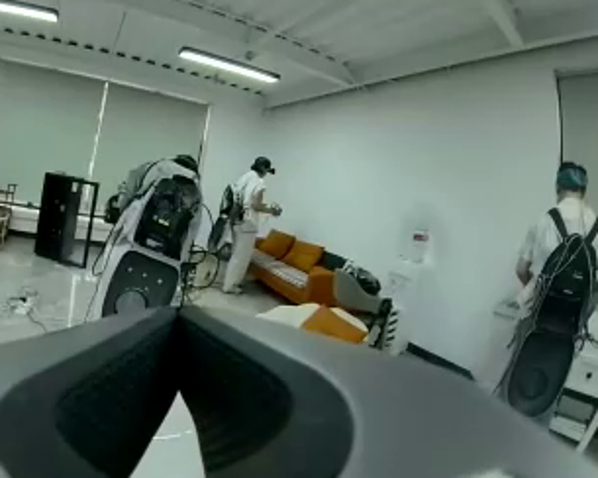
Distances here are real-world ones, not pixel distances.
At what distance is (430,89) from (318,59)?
129.0 cm

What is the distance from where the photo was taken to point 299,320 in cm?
275.5

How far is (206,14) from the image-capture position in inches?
87.42

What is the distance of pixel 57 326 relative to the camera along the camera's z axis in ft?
6.058

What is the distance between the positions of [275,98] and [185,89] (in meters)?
1.606

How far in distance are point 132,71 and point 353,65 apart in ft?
10.702

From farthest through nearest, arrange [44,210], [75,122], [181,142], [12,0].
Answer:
[181,142] > [75,122] > [44,210] > [12,0]

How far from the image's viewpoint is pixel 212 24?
2.292 meters

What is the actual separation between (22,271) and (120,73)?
3.239 m

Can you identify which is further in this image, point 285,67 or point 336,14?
point 285,67

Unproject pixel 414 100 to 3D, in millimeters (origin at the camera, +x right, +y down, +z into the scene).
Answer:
(1379, -1445, 3271)

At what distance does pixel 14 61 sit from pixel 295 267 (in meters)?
5.237

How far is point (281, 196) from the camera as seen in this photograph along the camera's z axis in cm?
504.2

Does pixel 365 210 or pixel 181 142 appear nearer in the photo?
pixel 365 210

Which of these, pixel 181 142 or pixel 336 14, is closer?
pixel 336 14

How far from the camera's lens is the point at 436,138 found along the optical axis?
3136mm

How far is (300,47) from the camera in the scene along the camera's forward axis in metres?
3.035

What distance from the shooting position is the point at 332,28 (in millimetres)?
2603

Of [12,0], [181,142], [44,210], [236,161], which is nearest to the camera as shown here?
[12,0]

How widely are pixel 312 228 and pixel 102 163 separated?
336.8 cm

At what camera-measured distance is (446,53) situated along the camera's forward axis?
2728 millimetres

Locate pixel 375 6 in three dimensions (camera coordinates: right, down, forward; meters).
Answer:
(0.816, -1.882, 2.203)

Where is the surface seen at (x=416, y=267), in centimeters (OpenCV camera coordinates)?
(113.5, 29.0, 309.7)
